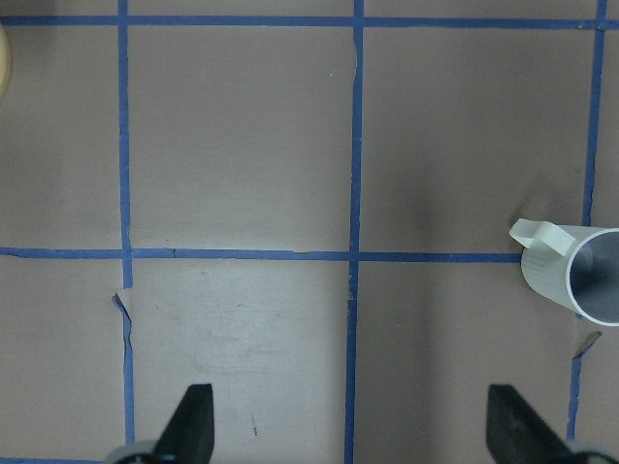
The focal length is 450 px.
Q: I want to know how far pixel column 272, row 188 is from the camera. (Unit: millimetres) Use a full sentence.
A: The z-distance from the camera to pixel column 272, row 188 is 471 mm.
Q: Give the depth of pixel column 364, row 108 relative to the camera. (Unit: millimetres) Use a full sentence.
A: The distance between the lens and pixel column 364, row 108 is 462 mm.
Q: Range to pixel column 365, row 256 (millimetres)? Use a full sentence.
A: From the lens, pixel column 365, row 256 is about 475 mm away.
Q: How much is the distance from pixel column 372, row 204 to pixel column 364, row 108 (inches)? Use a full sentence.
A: The Euclidean distance from pixel column 372, row 204 to pixel column 364, row 108 measures 3.9 in.
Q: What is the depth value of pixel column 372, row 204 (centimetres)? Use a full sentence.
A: The distance between the lens and pixel column 372, row 204 is 47.0 cm.
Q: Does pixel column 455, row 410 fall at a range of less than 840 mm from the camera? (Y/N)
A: Y
